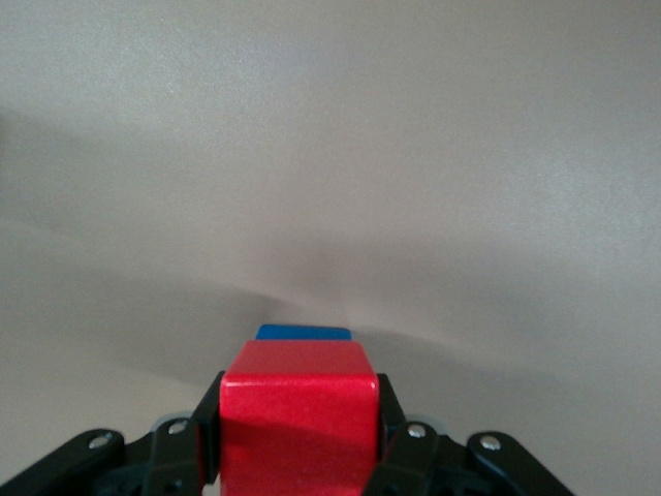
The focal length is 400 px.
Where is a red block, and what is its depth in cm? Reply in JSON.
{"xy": [300, 400], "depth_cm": 12.6}
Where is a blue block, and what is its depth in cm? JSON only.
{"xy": [270, 331], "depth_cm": 20.8}
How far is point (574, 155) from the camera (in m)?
0.203
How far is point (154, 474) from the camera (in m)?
0.091
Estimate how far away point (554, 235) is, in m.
0.210
